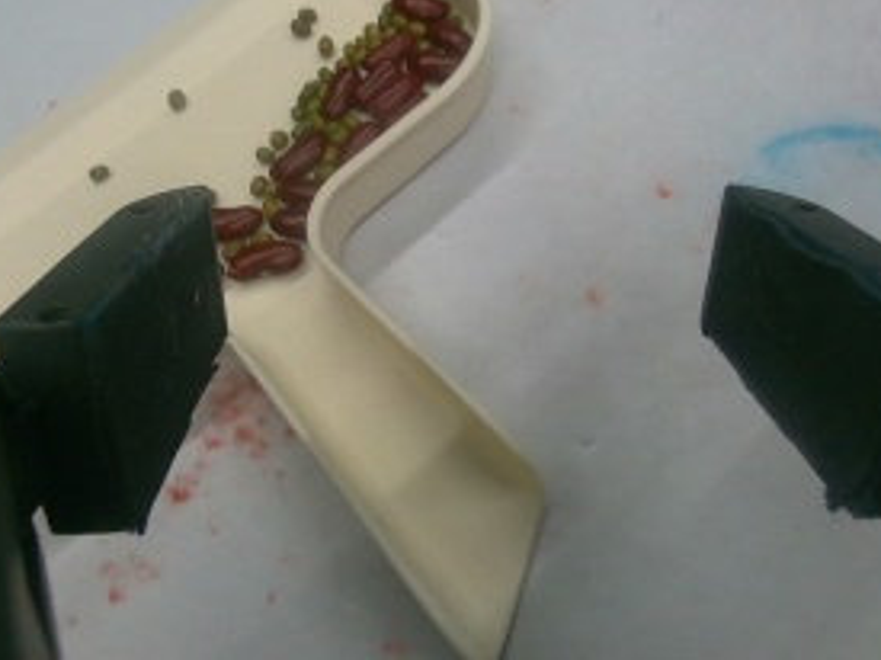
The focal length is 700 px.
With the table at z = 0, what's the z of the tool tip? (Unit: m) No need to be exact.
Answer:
0.04 metres
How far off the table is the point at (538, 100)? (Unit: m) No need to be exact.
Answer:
0.00 metres
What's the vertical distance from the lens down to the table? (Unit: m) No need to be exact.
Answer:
0.13 metres
